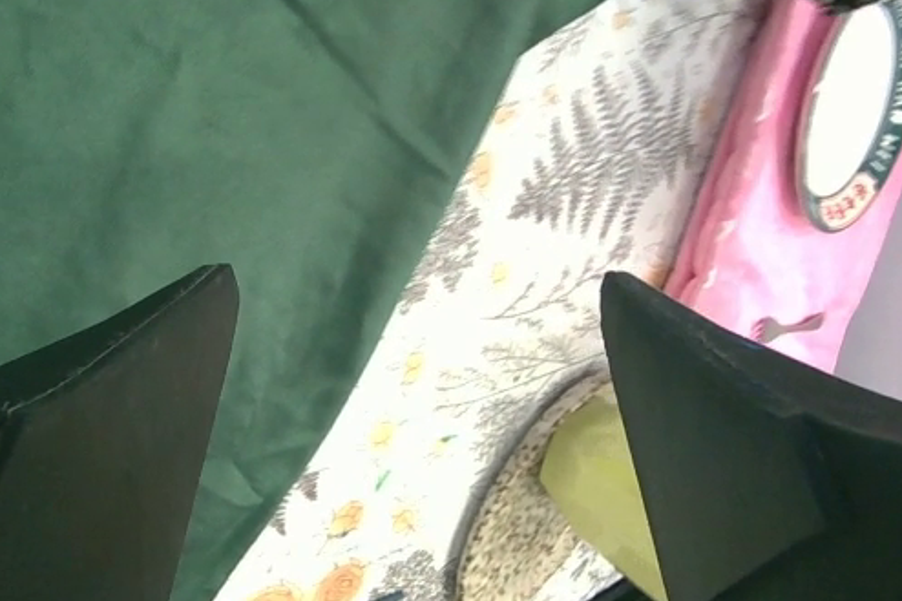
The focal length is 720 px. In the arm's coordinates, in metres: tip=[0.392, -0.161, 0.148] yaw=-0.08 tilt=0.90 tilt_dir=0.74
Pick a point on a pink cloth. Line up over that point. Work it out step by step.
Pink cloth: pixel (755, 263)
Spot straight below the gripper: (182, 178)
Offset right in the image ≈ 0.408 m
Offset up in the image ≈ -0.125 m
Image right, in the arm's axes = (cos(yaw), sin(yaw)) = (cos(-0.08), sin(-0.08)) = (0.997, -0.080)
Image up, in the arm's axes = (-sin(yaw), cos(yaw)) = (0.080, 0.997)
Move = offset right · image right + offset up · image up = 0.408 · (0.997, -0.080) + (-0.125) · (0.080, 0.997) = (0.397, -0.157) m
Target = tip + move = (0.392, -0.161) + (0.397, -0.157) = (0.789, -0.318) m
Distance to move = √(0.397² + (-0.157)²) = 0.427 m
Lined up to begin with (within 0.02 m)? 0.427 ≥ 0.02, so no
